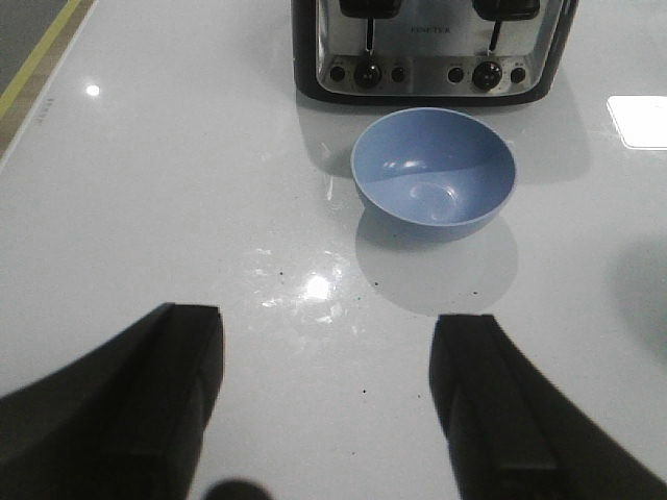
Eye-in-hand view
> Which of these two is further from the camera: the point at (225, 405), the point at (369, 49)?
It's the point at (369, 49).
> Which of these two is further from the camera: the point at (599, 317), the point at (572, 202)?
It's the point at (572, 202).
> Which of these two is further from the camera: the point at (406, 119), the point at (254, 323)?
It's the point at (406, 119).
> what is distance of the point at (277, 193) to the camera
It's 18.8 inches away.
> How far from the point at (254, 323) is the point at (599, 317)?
I get 10.4 inches.
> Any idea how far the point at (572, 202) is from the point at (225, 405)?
My estimate is 13.5 inches.
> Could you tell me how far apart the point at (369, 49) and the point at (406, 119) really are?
Looks like 3.3 inches.
